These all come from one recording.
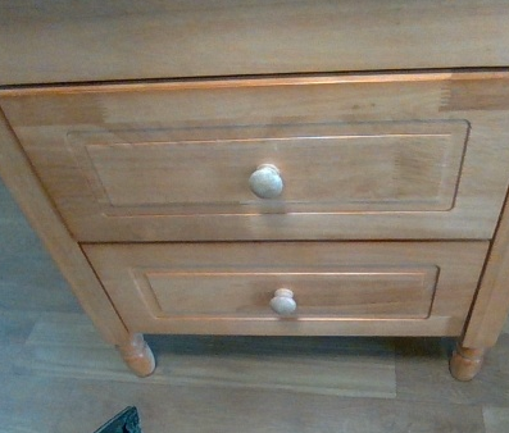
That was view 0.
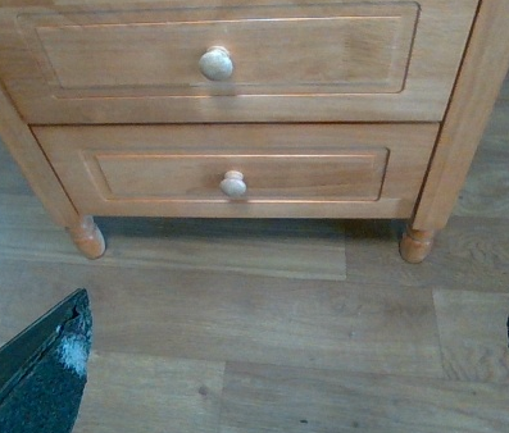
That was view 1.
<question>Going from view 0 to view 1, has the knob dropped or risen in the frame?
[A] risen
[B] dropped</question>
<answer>A</answer>
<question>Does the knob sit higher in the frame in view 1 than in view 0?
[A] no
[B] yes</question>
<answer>B</answer>
